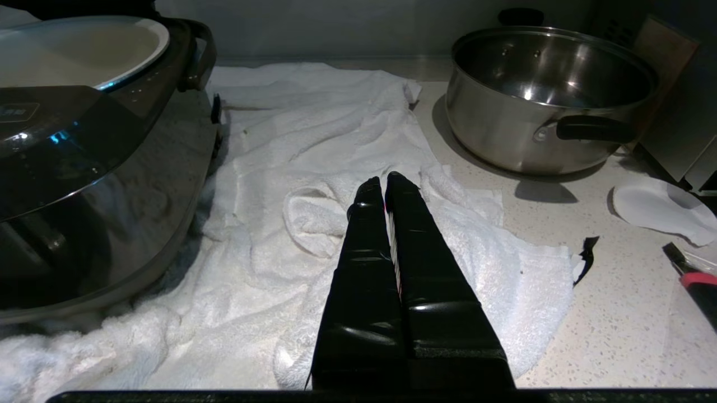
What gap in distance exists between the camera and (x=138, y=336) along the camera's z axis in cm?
29.3

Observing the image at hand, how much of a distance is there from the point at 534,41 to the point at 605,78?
116 mm

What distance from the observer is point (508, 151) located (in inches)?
17.44

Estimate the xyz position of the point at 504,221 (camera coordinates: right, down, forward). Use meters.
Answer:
(0.166, 0.020, 0.412)

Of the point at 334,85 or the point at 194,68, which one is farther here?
the point at 334,85

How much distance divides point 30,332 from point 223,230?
0.568 feet

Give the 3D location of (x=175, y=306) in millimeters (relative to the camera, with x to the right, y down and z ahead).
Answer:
(-168, 93, 326)

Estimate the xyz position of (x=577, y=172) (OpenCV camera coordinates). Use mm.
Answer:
(288, -41, 475)

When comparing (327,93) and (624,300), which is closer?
(624,300)

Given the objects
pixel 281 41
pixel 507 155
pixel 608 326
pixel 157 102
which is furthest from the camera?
pixel 281 41

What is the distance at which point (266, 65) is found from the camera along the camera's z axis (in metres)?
0.639

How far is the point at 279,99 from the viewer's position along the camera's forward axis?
22.44 inches

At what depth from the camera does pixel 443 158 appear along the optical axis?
0.495 m

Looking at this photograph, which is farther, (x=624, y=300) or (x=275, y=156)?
(x=275, y=156)

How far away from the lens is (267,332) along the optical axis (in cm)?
30.5

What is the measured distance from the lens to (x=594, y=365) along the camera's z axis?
30.1cm

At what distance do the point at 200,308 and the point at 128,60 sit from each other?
0.319 meters

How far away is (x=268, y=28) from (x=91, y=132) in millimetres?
474

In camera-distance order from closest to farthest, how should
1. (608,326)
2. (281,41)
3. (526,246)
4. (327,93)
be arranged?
(608,326) < (526,246) < (327,93) < (281,41)

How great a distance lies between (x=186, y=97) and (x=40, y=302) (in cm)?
20.7

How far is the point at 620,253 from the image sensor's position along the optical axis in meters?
0.384

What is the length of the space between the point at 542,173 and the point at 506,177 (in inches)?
1.69

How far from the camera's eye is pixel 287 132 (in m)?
0.510
